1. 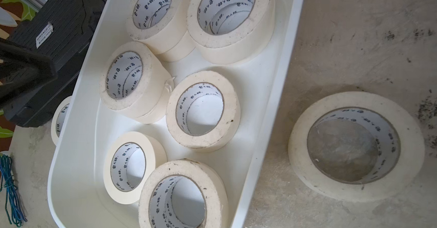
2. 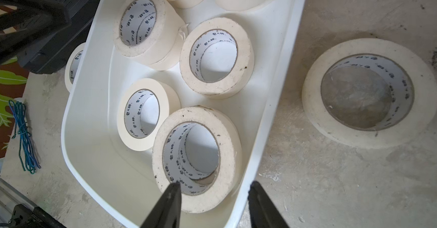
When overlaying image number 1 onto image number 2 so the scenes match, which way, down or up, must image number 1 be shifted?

Up

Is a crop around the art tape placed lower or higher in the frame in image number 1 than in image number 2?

Lower

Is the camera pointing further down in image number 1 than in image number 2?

No

